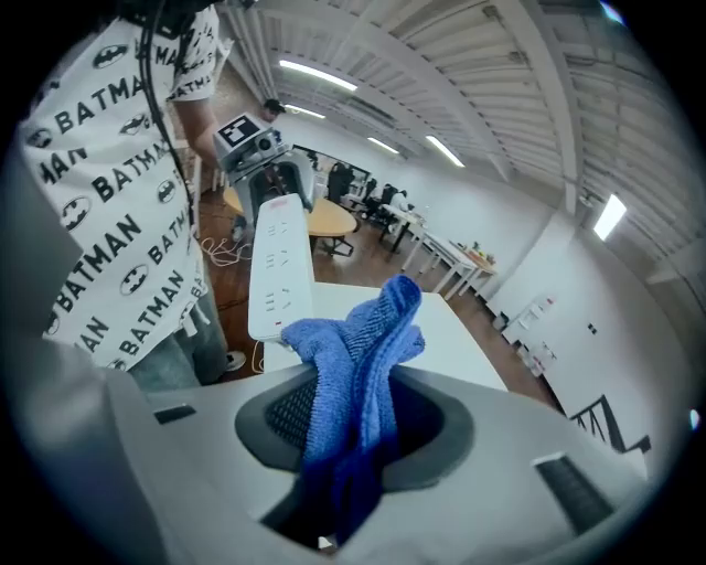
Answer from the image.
[request] Need depth of the point at (428, 285) from the camera.
[reply] Somewhere near 2.77 meters.
[request] What is the distance between the camera and the cloth @ (355, 352)?
[reply] Roughly 0.09 meters.
[request] Depth comparison between the point at (494, 179) and the point at (343, 342): which is farther?
[reply] The point at (494, 179) is the more distant one.
[request] What distance is there between the point at (343, 342) and the cloth @ (355, 352)?
[reply] My estimate is 0.01 meters.
